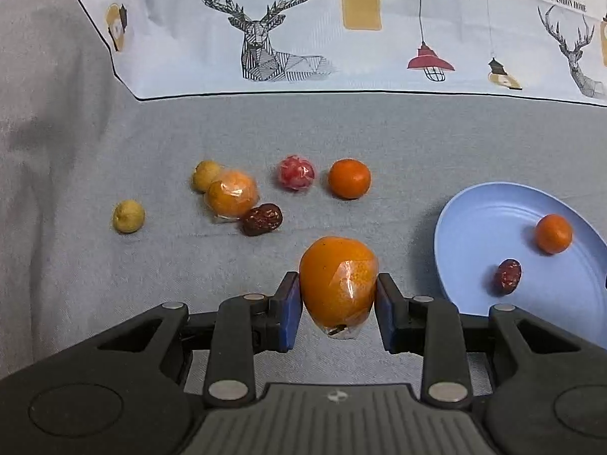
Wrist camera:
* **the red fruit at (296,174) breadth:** 3.2 cm
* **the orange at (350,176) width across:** 3.7 cm
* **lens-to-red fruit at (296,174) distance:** 31.8 cm
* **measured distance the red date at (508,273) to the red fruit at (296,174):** 19.5 cm
